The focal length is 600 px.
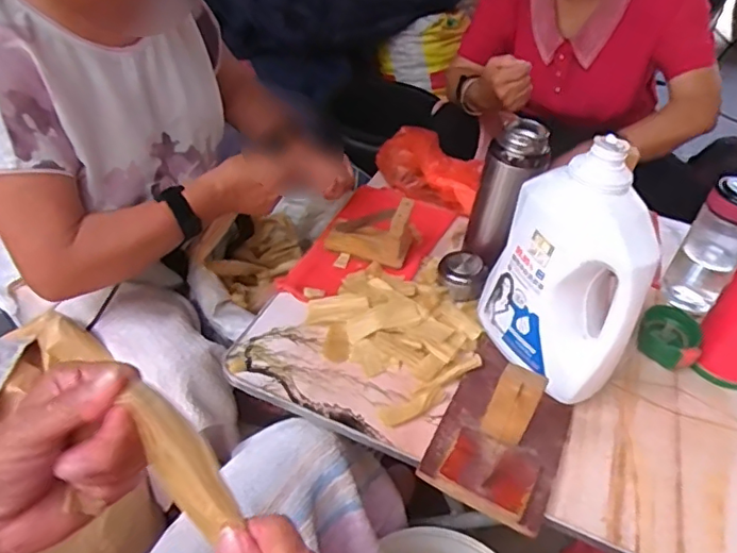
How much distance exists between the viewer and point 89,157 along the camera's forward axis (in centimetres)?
69.0

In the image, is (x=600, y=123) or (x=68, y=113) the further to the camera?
(x=600, y=123)

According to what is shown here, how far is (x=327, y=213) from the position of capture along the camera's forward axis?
39.92 inches

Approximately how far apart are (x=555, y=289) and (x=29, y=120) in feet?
1.88

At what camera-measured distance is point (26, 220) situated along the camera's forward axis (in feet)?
2.10

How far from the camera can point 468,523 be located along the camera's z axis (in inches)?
30.89

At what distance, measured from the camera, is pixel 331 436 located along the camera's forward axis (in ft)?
2.17

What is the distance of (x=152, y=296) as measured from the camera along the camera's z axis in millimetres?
876

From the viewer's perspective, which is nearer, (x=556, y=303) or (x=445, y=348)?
(x=556, y=303)

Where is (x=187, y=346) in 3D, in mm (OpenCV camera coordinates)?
(-220, 84, 714)

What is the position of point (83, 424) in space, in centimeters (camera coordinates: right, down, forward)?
(-13.4, 7.0, 27.6)

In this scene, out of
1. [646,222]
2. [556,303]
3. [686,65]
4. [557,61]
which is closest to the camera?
[646,222]

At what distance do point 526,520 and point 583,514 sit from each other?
65 mm

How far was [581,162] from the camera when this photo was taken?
0.56 m

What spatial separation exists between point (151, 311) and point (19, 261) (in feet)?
0.57

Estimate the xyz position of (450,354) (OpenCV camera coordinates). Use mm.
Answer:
(92, 89, 694)

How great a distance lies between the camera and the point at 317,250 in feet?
2.74

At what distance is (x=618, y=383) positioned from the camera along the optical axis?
0.71m

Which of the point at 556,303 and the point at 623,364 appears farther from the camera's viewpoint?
the point at 623,364

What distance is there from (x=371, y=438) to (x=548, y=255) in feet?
0.84

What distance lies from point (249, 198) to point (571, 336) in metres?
0.42

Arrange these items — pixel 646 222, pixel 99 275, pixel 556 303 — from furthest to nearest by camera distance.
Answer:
1. pixel 99 275
2. pixel 556 303
3. pixel 646 222

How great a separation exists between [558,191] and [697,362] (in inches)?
11.83
